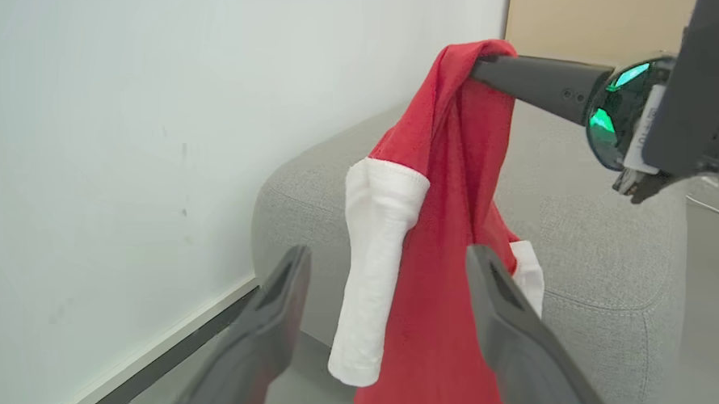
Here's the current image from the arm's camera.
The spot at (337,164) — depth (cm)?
55.0 cm
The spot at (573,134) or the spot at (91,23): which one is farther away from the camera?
the spot at (573,134)
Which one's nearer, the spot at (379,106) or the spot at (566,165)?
the spot at (566,165)
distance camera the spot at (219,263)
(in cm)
70.1 cm
